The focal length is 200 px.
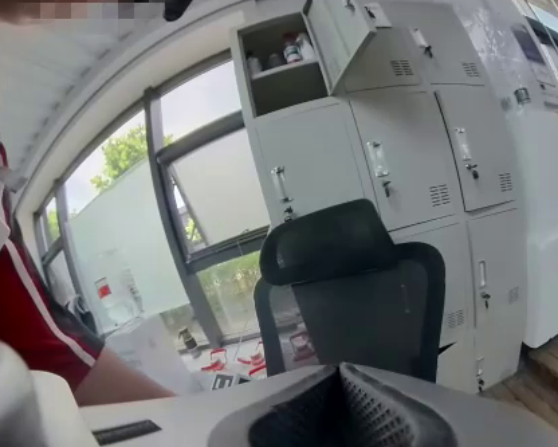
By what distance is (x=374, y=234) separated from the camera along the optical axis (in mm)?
389

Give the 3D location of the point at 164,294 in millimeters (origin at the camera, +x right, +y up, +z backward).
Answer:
(-984, -544, -1617)

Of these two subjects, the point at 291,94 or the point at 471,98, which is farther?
the point at 291,94

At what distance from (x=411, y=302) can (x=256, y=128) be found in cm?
66.0

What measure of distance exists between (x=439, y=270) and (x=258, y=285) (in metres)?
0.513

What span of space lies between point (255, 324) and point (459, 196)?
154.1 cm

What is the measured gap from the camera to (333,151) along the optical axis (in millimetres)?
591

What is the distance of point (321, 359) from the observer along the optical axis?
0.459 meters

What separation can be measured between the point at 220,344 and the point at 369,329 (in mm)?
1491

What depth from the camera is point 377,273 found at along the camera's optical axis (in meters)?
0.419

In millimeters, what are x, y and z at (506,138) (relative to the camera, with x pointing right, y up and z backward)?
(773, 371, -440)

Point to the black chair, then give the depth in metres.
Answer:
[354,300], 0.443 metres

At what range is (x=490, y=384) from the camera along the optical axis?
0.404 meters

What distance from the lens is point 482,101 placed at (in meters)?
0.466

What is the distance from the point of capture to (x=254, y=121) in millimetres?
653

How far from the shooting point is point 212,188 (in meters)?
1.574

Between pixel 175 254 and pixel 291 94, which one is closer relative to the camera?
pixel 291 94
